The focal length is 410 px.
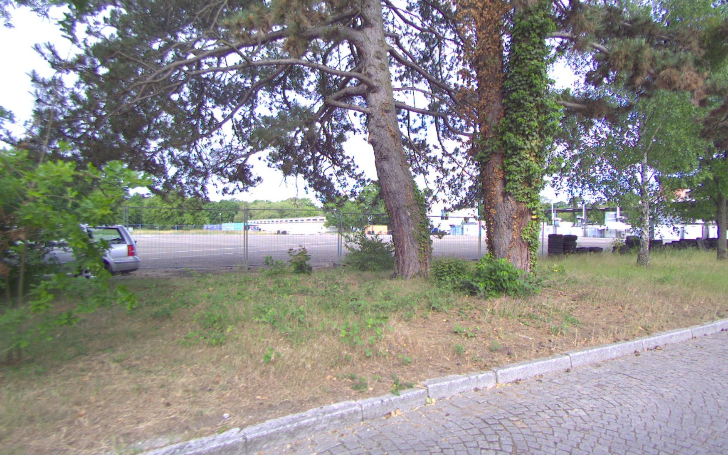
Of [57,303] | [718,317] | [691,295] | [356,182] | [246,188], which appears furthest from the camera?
[356,182]

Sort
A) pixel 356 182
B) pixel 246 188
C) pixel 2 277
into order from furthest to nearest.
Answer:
pixel 356 182 > pixel 246 188 > pixel 2 277

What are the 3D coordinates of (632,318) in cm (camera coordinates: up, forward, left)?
(-135, 640, -416)

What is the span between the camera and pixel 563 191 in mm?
15749

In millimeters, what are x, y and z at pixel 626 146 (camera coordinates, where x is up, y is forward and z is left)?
(2804, 14766, -9416)

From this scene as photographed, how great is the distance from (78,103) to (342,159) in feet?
34.2

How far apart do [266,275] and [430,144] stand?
664cm

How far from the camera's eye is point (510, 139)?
24.2 feet

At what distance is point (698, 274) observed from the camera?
381 inches

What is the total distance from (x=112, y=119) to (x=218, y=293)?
11.1 feet

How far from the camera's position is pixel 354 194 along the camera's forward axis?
16.6 metres

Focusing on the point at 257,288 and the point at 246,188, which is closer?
the point at 257,288

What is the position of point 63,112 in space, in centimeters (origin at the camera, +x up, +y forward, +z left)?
(180, 660, 490)

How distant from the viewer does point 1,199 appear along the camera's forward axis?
10.0 ft

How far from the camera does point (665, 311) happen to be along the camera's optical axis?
6906 mm

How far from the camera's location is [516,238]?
7.49 m

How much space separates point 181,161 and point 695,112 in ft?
46.2

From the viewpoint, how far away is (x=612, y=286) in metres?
8.42

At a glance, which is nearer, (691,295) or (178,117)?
(691,295)

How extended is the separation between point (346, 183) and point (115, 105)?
30.8ft

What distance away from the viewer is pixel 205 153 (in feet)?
43.1

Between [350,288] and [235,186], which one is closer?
[350,288]

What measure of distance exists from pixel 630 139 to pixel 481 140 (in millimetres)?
10865
